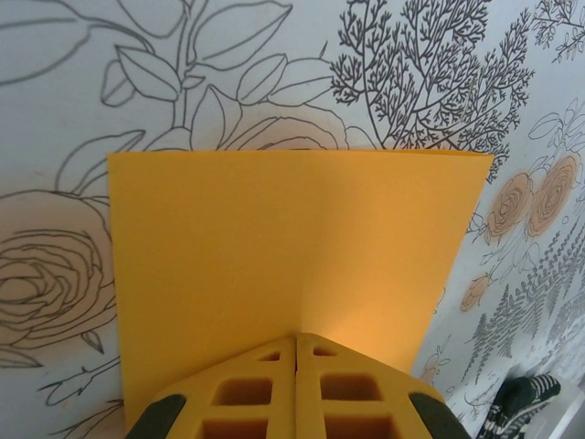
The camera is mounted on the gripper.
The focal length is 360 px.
Need depth of the spot at (355,265) from the camera. Tell me briefly.
Answer: Depth: 0.091 m.
How far is the spot at (557,385) beyond the spot at (444,97) as seen from the camera? Answer in a sentence.
Answer: The spot at (557,385) is farther by 0.203 m.
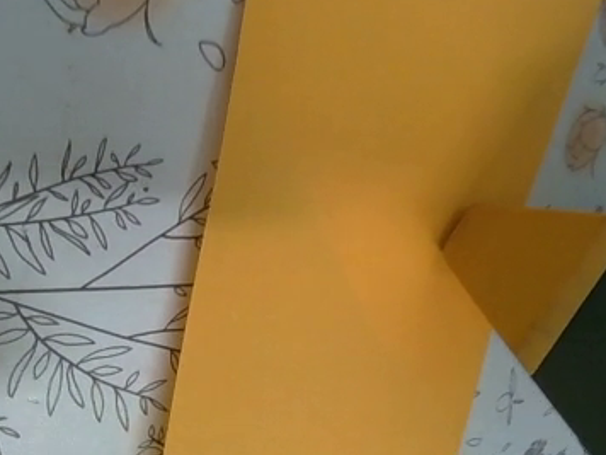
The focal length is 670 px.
Need depth of the spot at (268,368) from the camera. Tell me briefly.
Answer: Depth: 0.140 m.
How far is the spot at (513,179) beyond the spot at (106,413) as seen from the camera? Answer in a sentence.
Answer: The spot at (513,179) is farther by 0.055 m.
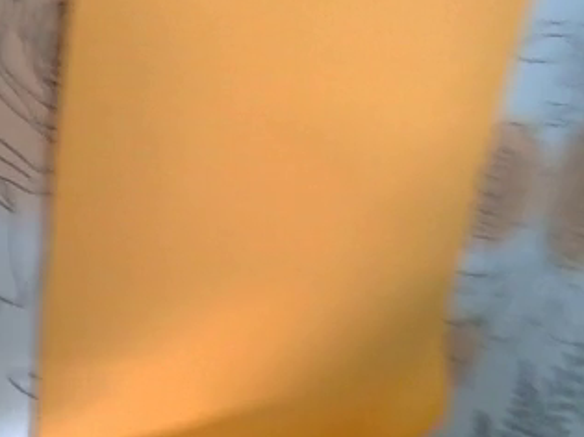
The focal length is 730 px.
Need depth of the spot at (121,139) from the camera. Tell me briefly.
Answer: Depth: 0.103 m.
How far is the spot at (406,426) beyond the spot at (67,365) as seen from the camera? Answer in a sentence.
Answer: The spot at (406,426) is farther by 0.061 m.
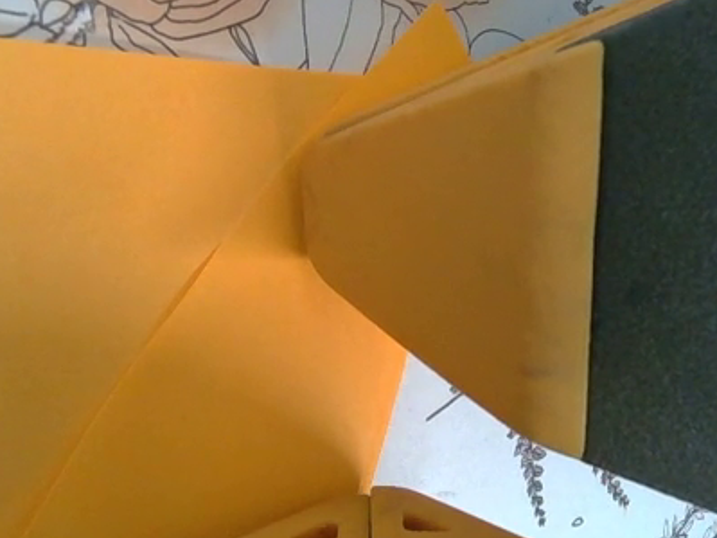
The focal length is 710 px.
Need depth of the spot at (292,292) from the camera. Tell me briefly.
Answer: Depth: 0.086 m.
How far is the spot at (504,452) beyond the spot at (275,161) as seen from the camera? Answer in a sentence.
Answer: The spot at (504,452) is farther by 0.032 m.
